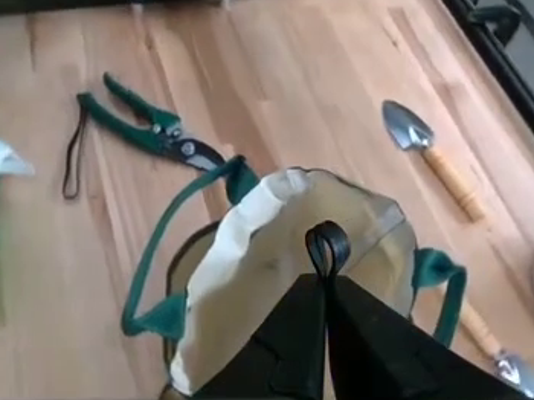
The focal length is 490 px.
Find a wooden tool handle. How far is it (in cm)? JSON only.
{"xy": [466, 197], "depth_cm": 51.7}
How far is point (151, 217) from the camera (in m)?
0.454
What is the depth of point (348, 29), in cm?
62.7
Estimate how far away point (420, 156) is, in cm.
54.7
